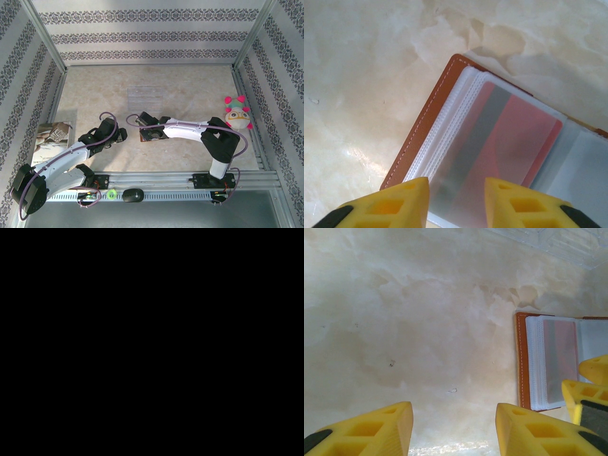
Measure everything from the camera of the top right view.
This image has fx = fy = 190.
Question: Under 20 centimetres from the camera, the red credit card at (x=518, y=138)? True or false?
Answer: True

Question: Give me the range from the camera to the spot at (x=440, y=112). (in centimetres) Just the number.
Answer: 12.2

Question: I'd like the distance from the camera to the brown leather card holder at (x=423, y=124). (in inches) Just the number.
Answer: 4.9

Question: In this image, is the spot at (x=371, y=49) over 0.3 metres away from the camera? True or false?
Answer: False

